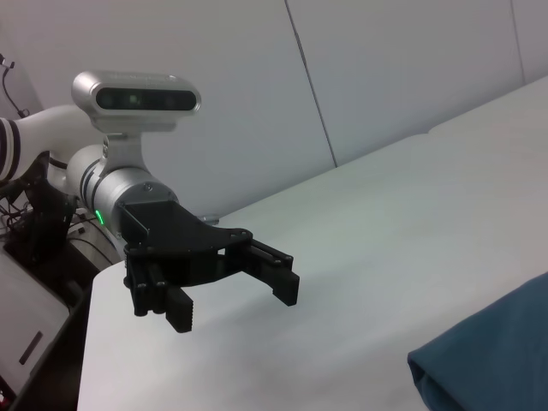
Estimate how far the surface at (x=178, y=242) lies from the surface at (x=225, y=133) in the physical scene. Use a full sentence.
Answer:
The estimated distance from the surface at (x=178, y=242) to the surface at (x=225, y=133) is 53.7 centimetres.
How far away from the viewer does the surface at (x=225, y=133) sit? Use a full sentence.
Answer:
Measured from the camera, the surface at (x=225, y=133) is 87.6 centimetres away.
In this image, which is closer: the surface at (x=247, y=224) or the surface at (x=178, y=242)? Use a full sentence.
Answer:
Between the surface at (x=178, y=242) and the surface at (x=247, y=224), the nearer to the camera turns out to be the surface at (x=178, y=242).
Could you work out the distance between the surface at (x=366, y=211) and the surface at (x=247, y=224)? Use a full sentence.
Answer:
A string stretched from the surface at (x=366, y=211) to the surface at (x=247, y=224) would measure 20.4 centimetres.
